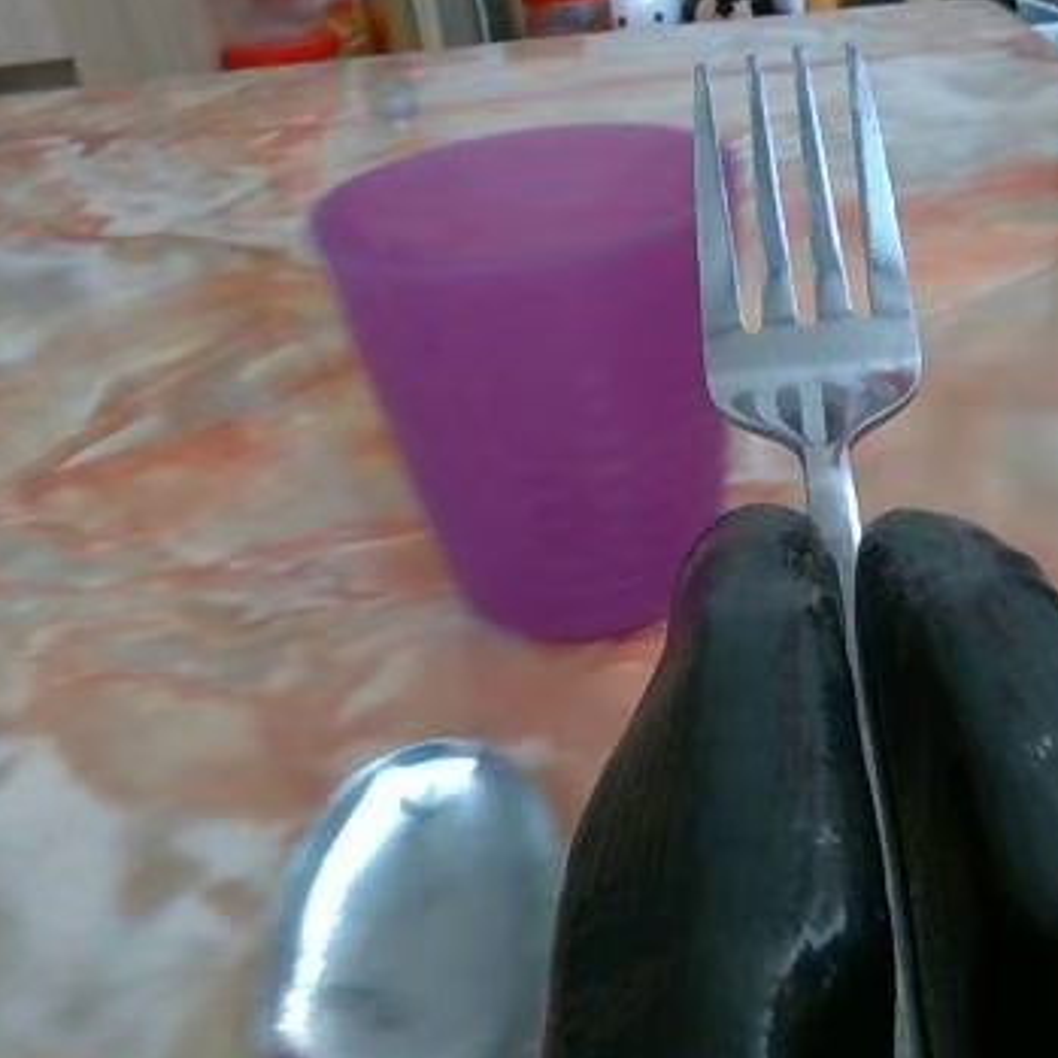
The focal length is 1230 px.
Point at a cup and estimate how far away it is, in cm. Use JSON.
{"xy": [583, 313], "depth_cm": 17.7}
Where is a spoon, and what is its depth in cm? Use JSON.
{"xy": [401, 1001], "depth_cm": 14.1}
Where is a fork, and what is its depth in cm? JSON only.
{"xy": [807, 386], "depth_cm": 12.6}
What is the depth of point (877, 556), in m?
0.089
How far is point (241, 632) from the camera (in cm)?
23.1
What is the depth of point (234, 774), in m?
0.197
